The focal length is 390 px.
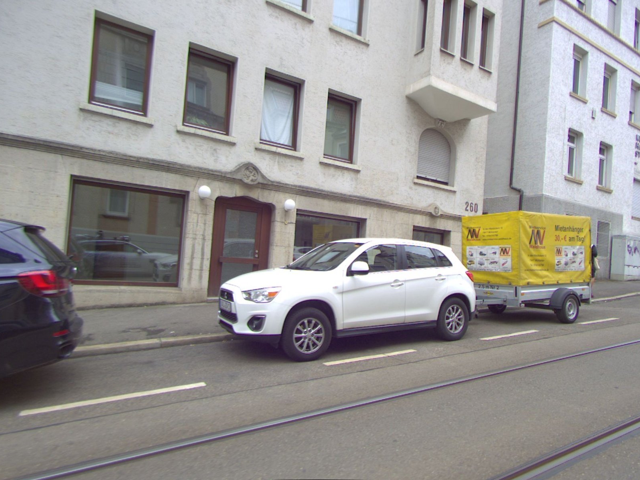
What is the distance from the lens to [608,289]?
43.2 feet

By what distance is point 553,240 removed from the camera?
817 cm

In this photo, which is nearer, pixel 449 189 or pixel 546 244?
pixel 546 244

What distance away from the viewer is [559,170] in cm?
1503

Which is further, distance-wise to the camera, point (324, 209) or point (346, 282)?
point (324, 209)

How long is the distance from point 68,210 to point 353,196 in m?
6.22

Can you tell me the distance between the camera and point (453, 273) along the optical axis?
6.46 meters

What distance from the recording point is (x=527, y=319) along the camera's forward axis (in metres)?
7.89

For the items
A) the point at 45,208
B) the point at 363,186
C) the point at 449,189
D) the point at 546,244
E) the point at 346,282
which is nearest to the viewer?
the point at 346,282

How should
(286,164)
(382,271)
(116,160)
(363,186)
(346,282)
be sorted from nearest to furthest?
(346,282) < (382,271) < (116,160) < (286,164) < (363,186)

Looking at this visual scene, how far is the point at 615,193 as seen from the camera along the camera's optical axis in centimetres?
1737

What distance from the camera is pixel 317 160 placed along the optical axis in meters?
9.65

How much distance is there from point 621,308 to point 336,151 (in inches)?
311

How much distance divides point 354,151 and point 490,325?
5303 millimetres

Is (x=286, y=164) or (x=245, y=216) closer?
(x=286, y=164)

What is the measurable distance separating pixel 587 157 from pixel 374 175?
1106cm

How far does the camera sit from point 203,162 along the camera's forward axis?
8236mm

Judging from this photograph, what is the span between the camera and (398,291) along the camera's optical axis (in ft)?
19.0

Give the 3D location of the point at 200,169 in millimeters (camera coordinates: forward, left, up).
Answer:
(8160, 2480, 1394)

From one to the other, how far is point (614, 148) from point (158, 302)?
19.3 meters

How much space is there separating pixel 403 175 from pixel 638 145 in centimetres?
1463

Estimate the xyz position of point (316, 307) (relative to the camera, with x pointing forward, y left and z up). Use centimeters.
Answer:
(523, 5, -86)

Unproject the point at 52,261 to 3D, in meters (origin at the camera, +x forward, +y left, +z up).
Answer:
(3.60, 2.45, -0.18)
